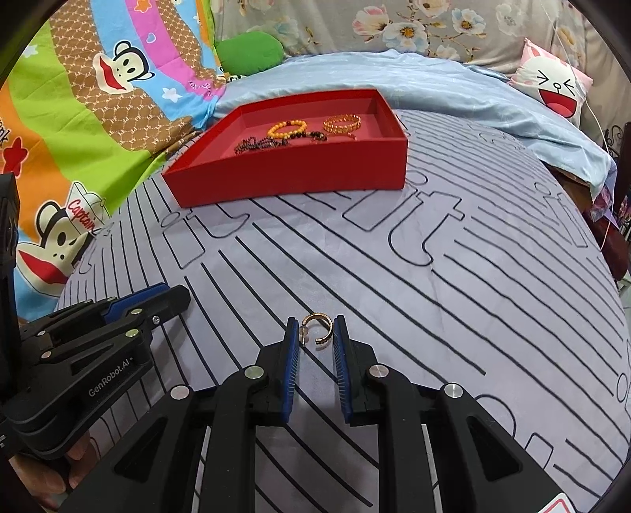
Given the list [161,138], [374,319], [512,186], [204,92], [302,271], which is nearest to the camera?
[374,319]

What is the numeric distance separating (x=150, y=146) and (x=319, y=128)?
0.34 meters

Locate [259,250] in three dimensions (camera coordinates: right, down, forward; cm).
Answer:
(-4.4, -1.2, 18.5)

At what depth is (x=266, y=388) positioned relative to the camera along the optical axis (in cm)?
7.4

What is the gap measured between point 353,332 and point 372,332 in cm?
1.1

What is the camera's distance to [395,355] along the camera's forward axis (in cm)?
12.2

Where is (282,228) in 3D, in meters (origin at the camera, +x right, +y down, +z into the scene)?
(-0.028, -0.030, 0.195)

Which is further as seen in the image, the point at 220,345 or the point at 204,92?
the point at 204,92

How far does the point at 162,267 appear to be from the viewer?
0.19 metres

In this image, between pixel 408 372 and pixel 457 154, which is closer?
pixel 408 372

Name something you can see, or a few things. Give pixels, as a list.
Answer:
- cartoon monkey blanket [79,130]

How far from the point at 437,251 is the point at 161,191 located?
348 millimetres

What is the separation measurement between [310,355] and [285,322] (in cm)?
2.6

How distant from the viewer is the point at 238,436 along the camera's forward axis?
0.05 m

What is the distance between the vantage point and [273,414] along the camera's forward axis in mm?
63

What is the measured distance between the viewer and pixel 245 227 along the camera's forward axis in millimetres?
203

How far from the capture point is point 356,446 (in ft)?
0.31

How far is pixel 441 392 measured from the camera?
64 millimetres
